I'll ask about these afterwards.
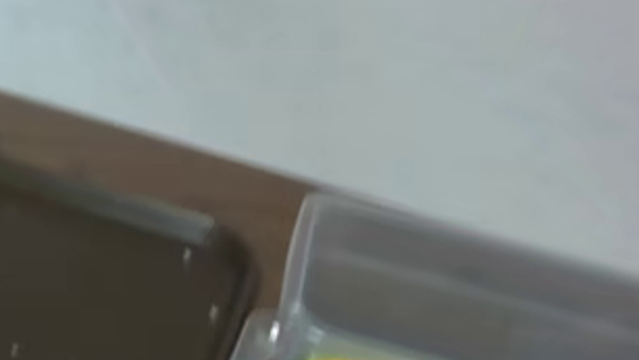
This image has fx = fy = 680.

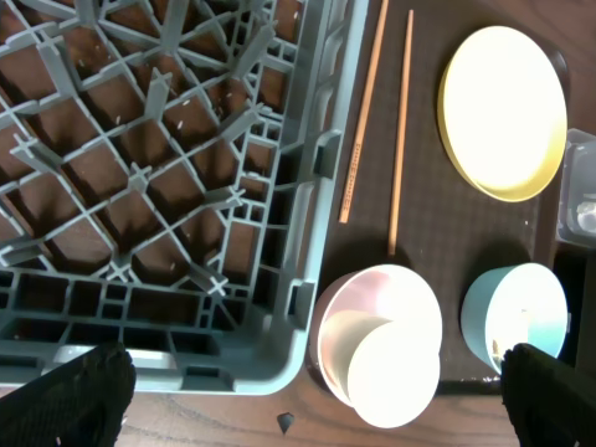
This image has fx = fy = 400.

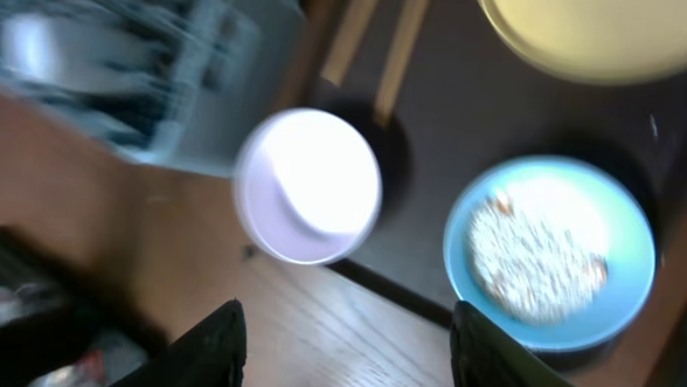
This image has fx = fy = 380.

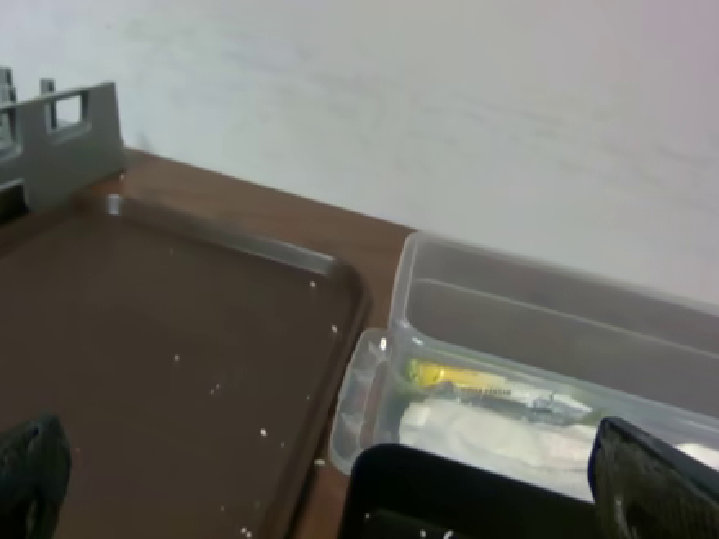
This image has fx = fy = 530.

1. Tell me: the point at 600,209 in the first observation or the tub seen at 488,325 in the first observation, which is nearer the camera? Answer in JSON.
{"estimate": "tub seen at 488,325 in the first observation"}
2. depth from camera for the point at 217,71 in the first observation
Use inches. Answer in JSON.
{"estimate_in": 23.7}
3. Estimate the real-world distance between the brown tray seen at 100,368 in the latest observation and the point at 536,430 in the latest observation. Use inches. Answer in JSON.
{"estimate_in": 10.6}
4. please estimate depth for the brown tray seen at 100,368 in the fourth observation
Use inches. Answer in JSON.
{"estimate_in": 12.7}
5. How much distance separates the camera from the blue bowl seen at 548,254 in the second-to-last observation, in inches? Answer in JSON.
{"estimate_in": 10.6}
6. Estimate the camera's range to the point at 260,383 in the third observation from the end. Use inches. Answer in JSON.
{"estimate_in": 9.2}
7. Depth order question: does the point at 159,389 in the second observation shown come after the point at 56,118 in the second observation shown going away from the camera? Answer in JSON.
{"estimate": false}
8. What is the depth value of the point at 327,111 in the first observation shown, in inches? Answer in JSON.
{"estimate_in": 23.8}
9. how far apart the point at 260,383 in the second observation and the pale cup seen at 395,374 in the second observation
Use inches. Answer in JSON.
{"estimate_in": 4.1}
